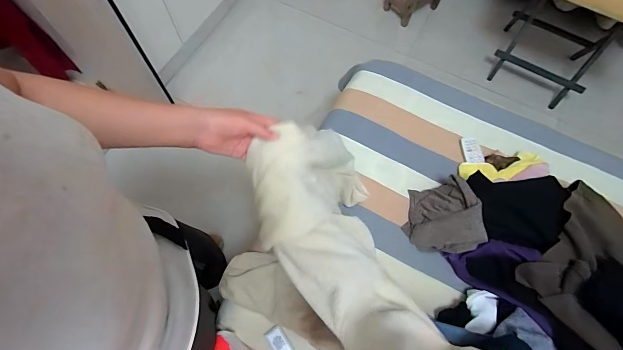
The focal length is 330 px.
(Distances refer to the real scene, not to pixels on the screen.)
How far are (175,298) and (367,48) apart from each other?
159.9cm

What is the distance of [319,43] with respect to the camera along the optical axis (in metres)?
1.708

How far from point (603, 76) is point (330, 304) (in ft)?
6.896

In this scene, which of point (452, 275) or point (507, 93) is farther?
point (507, 93)

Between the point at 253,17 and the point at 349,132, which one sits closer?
the point at 349,132

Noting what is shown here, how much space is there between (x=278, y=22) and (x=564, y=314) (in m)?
1.642

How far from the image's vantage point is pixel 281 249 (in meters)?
0.457

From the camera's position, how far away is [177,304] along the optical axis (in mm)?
400

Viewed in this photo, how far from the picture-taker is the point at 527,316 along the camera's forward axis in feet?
2.298

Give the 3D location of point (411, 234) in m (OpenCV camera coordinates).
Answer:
(0.254, 0.150, 0.832)

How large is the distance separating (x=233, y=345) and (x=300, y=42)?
1.447 metres

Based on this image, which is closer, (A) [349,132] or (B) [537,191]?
(B) [537,191]

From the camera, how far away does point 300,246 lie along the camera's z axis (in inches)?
18.09

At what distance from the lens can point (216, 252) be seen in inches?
43.98

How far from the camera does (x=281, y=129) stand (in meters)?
0.491

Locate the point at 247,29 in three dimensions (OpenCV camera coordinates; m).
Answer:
(-0.321, -0.734, 1.656)

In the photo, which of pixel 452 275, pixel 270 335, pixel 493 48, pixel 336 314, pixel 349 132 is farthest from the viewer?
pixel 493 48

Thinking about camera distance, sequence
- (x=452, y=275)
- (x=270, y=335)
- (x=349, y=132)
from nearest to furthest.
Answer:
(x=270, y=335), (x=452, y=275), (x=349, y=132)

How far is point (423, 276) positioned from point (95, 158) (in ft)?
2.497

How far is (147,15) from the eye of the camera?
1178 millimetres

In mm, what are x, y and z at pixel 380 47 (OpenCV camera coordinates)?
(355, -660, 1700)

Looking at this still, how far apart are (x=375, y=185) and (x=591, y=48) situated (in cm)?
146.5

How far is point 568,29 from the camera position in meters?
1.577
